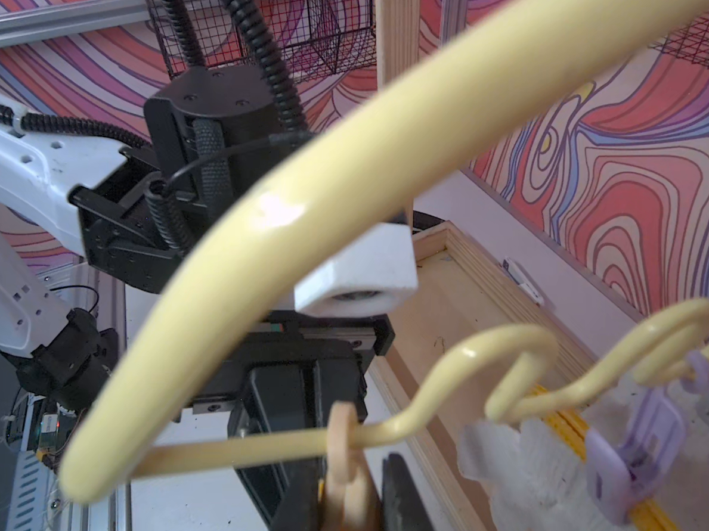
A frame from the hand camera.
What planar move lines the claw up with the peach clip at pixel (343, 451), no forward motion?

Left by 3mm, up by 22mm.

